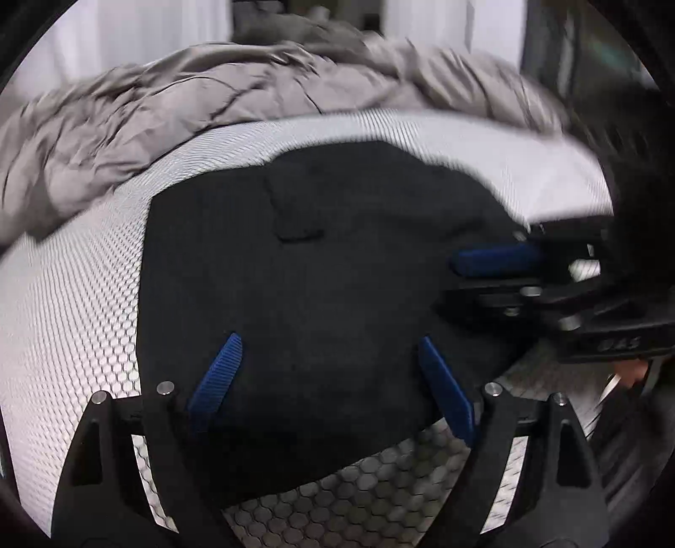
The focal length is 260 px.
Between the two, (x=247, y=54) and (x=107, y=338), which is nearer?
(x=107, y=338)

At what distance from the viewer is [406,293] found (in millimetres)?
153

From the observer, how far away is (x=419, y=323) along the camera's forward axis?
0.14 m

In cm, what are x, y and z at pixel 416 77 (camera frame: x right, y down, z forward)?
(22.9, -50.9, 53.6)

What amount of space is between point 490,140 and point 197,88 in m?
0.68

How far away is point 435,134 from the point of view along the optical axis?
0.43 meters

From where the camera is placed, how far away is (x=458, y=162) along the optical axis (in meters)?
0.35

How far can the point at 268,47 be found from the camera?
0.51 metres

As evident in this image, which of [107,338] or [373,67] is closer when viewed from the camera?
[107,338]

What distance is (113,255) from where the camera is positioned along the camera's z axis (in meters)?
0.24

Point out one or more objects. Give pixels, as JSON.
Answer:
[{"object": "bed", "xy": [85, 286]}, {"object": "black pants", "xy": [321, 269]}]

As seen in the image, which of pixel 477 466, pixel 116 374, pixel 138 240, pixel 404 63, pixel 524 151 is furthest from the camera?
pixel 404 63

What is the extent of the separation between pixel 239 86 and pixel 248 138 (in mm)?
214

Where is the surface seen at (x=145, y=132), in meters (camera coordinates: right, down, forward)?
(-0.401, -0.299, 0.412)

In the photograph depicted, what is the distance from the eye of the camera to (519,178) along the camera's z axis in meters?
0.32

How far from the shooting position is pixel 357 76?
0.53 meters

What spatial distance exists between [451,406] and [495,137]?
0.61 meters

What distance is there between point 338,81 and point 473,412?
678 mm
